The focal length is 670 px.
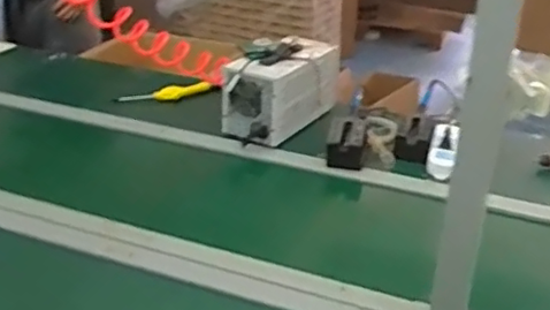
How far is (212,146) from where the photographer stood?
4.594ft

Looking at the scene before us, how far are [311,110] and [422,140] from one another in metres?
0.254

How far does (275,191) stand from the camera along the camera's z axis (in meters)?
1.408

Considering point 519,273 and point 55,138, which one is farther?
point 55,138

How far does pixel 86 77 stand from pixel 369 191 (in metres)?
0.849

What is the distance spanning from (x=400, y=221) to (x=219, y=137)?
1.321ft

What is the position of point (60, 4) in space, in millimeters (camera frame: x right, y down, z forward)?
(-674, -473, 2083)

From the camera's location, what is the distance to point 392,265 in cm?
135.1

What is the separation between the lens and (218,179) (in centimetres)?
145.6

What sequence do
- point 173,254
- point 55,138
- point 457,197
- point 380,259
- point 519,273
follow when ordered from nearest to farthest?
point 457,197 → point 173,254 → point 519,273 → point 380,259 → point 55,138

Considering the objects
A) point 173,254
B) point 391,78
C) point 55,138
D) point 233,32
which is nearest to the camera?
point 173,254

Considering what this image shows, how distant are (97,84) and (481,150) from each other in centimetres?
120.8

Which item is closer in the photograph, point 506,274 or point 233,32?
point 506,274

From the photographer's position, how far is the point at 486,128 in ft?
2.470

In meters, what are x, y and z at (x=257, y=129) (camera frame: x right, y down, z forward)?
(-0.036, -0.052, 1.347)

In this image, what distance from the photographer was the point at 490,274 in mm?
1224

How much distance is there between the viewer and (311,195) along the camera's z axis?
1.371 metres

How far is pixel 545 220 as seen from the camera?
3.927 feet

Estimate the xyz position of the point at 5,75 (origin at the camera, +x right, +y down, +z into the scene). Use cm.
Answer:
(-72.3, -21.4, 179.8)

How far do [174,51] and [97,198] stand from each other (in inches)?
17.61

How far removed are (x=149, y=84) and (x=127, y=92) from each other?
0.179 feet

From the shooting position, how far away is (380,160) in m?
1.341

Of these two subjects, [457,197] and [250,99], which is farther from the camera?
[250,99]
